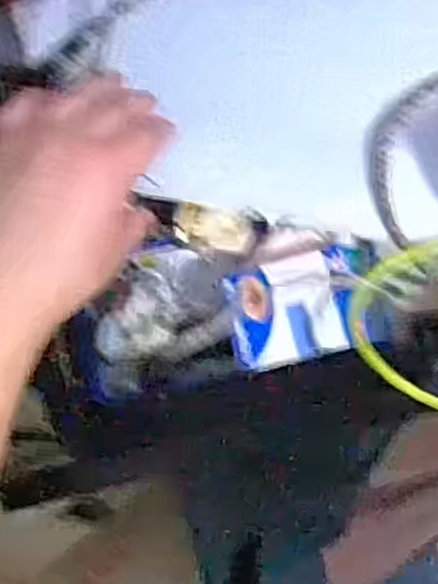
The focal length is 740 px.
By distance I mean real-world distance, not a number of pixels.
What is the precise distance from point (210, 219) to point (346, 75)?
0.14 meters

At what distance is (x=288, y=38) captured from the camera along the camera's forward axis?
495 mm

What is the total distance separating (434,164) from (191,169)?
0.17 m

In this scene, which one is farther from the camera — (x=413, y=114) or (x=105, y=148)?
(x=413, y=114)

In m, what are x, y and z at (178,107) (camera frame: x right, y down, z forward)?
(-0.027, -0.124, 0.505)

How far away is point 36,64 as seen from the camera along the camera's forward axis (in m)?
0.50

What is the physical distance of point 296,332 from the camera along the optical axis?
426 millimetres

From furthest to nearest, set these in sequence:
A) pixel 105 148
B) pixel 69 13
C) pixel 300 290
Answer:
pixel 69 13 > pixel 300 290 > pixel 105 148

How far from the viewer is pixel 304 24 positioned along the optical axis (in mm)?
490

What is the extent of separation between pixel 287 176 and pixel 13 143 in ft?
0.69

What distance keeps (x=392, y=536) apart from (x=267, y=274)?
0.16m

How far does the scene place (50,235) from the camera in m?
0.35

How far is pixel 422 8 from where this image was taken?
466mm

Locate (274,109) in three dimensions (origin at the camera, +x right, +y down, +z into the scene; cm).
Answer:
(3.8, -12.5, 50.8)

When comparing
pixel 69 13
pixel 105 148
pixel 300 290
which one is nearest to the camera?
pixel 105 148

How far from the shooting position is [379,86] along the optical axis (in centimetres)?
48.7

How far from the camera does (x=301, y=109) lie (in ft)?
1.66

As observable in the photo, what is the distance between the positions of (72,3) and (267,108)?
0.14m

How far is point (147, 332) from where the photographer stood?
42.7 cm

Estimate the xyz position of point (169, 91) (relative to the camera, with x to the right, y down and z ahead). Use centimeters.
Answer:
(-3.3, -13.4, 50.4)

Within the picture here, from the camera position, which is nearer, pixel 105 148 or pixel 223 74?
pixel 105 148

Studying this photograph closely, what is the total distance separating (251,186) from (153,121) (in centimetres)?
12.7

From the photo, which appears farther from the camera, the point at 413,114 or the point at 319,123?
the point at 319,123
